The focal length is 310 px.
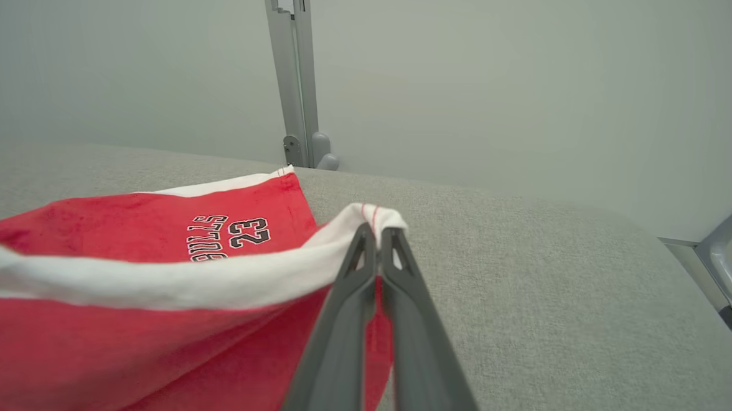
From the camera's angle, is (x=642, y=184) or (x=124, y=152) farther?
(x=642, y=184)

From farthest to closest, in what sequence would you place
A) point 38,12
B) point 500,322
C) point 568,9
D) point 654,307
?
point 38,12 → point 568,9 → point 654,307 → point 500,322

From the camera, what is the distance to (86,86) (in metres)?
0.64

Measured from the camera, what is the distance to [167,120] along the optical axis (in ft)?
2.22

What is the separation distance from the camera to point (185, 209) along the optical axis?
0.899 ft

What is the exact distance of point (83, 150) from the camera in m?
0.36

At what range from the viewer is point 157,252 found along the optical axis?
0.745 ft

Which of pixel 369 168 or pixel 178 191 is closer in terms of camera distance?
pixel 178 191

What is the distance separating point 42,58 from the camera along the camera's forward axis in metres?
0.61

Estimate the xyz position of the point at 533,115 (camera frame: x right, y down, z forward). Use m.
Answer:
(0.310, -0.166, 0.568)

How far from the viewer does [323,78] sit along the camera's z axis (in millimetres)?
588

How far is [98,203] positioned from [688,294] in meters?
0.53

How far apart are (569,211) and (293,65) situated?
0.51 metres

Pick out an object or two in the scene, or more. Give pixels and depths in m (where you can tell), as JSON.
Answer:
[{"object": "grey metal post", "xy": [292, 76], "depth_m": 0.586}, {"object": "garment", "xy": [125, 331]}]

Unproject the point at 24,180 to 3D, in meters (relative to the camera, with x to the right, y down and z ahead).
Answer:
(-0.355, -0.027, 0.303)

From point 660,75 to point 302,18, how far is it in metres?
0.60

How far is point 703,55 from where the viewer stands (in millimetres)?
454

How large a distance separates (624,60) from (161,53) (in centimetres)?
81.8
